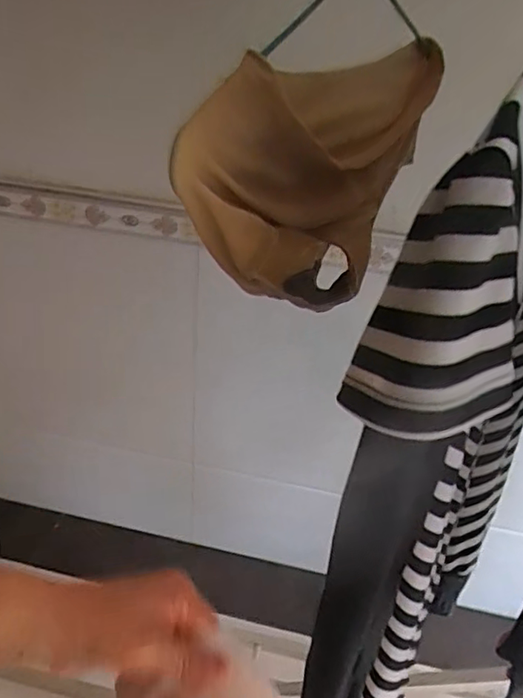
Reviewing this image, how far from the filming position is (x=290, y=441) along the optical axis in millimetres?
1589

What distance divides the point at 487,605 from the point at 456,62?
140.9 centimetres

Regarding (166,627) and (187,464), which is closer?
(166,627)

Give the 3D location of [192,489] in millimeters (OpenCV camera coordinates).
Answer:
(-206, 421, 1675)

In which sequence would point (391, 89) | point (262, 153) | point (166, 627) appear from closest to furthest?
1. point (262, 153)
2. point (166, 627)
3. point (391, 89)

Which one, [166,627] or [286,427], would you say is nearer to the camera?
[166,627]

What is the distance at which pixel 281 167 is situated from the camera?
0.33 meters

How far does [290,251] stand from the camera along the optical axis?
0.39m

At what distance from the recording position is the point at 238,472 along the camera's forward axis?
1.64m

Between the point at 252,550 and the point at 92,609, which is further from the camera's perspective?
the point at 252,550

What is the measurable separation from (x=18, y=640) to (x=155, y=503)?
147.5 centimetres

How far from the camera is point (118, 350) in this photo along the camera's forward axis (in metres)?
2.44

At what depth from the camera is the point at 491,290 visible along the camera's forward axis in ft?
0.80

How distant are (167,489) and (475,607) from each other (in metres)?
0.93

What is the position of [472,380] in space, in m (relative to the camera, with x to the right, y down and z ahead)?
(0.098, 0.015, 0.259)

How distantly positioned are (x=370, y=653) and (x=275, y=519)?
137.2 cm

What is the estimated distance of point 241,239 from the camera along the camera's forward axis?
30.7 centimetres

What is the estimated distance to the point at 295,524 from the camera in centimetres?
176.2

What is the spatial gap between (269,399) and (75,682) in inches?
30.67

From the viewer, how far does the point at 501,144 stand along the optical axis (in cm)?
22.1

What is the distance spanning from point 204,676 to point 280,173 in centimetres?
30.4

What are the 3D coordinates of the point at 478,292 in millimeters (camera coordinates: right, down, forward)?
(93, -24, 238)

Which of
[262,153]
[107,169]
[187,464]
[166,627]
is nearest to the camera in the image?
[262,153]
